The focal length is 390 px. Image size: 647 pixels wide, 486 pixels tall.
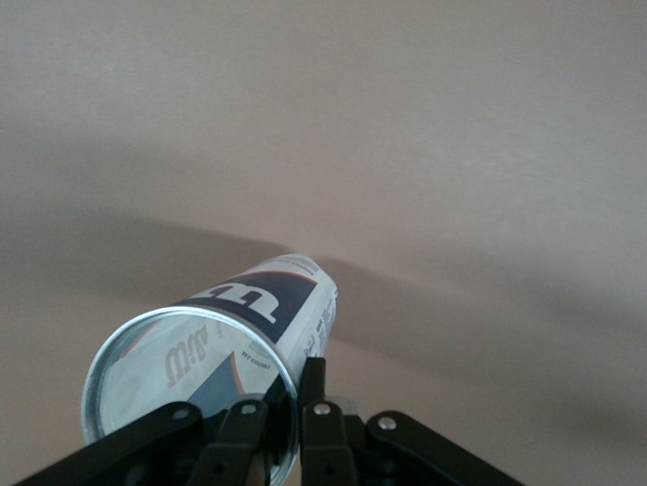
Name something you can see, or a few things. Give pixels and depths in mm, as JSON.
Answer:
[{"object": "tennis can", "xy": [217, 354], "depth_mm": 197}]

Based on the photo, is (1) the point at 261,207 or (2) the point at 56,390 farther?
(2) the point at 56,390

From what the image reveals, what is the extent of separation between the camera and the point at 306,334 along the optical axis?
0.167 meters

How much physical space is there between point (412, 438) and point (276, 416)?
4.2 centimetres

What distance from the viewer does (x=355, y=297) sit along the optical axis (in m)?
0.374

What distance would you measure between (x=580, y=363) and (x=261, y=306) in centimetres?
38.8

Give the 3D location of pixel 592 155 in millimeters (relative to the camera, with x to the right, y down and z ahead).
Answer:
(241, -83, 352)

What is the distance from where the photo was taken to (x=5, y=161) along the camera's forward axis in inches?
13.30

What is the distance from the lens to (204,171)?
0.345 m

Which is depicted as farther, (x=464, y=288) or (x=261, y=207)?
(x=464, y=288)

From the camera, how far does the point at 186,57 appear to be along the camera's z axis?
32.4 cm

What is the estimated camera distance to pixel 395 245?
1.195 feet

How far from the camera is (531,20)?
0.325m

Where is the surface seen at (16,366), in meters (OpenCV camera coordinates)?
(-0.303, 0.116, 0.380)

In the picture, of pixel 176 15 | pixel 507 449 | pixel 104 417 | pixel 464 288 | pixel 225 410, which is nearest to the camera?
pixel 225 410

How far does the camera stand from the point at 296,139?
341 millimetres

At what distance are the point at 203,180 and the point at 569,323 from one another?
14.88 inches

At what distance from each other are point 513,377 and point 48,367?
0.464m
